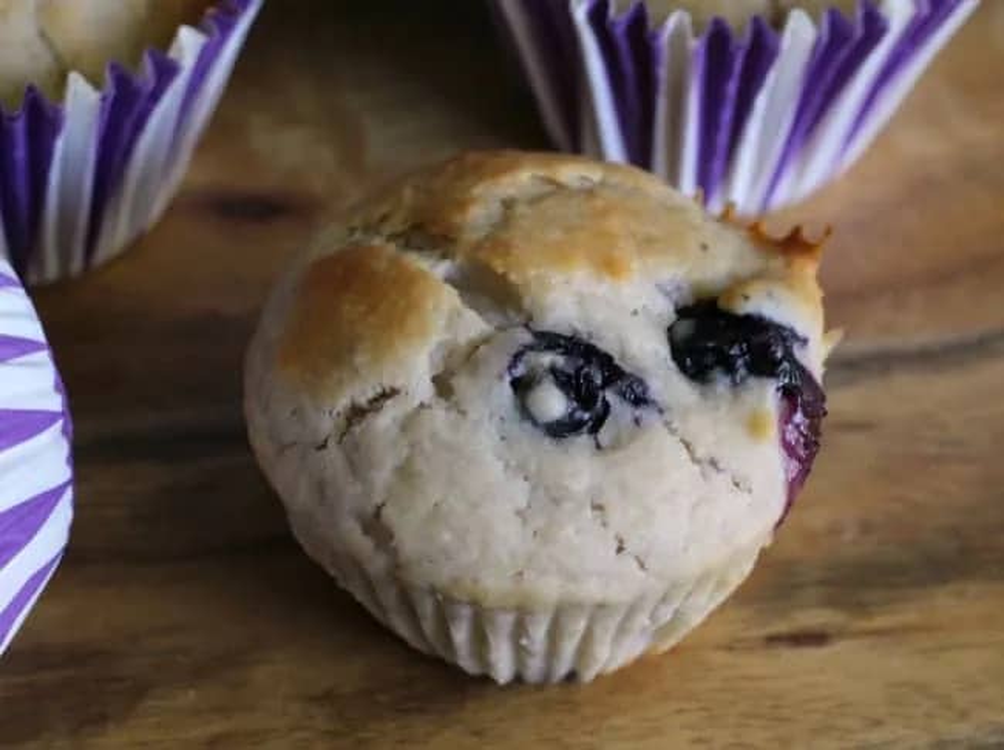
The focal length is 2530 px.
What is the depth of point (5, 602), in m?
0.294
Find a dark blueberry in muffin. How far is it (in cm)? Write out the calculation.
Location: (756, 358)
Endpoints: (692, 306), (817, 451)
Size in the image = sqrt((817 - 692)^2 + (451 - 306)^2) = 191 px
Actual size ≈ 2.3 cm
Depth = focal length * actual size / size in the image = 2530 * 2.3 / 191 = 30.5 cm
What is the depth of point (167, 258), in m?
0.359
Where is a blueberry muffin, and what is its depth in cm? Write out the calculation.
Location: (538, 408)
Endpoints: (251, 422), (820, 394)
Size in the image = sqrt((820 - 251)^2 + (422 - 394)^2) = 570 px
Actual size ≈ 6.7 cm
Depth = focal length * actual size / size in the image = 2530 * 6.7 / 570 = 29.7 cm
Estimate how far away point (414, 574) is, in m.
0.290
